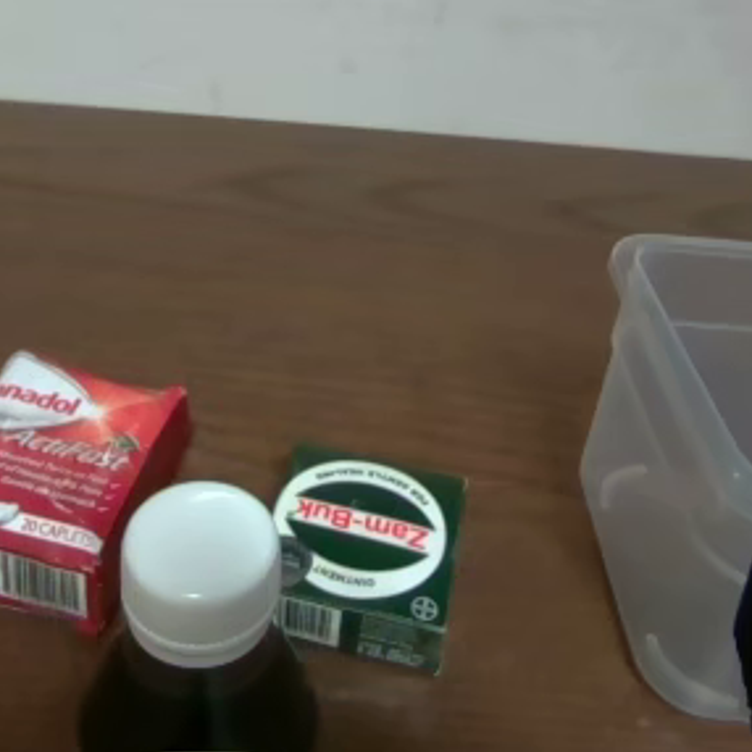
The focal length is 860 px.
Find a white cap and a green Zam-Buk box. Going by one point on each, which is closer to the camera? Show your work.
White cap: at (198, 548), depth ≈ 15.9 cm
Green Zam-Buk box: at (369, 514), depth ≈ 27.9 cm
Compare the depths: 15.9 < 27.9
Closer to the camera: white cap
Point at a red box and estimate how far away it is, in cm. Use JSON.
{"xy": [6, 527], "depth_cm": 25.4}
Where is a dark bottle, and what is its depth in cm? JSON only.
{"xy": [198, 698], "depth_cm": 16.4}
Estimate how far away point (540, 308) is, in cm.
43.8
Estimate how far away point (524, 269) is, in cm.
46.9
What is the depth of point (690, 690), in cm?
25.4
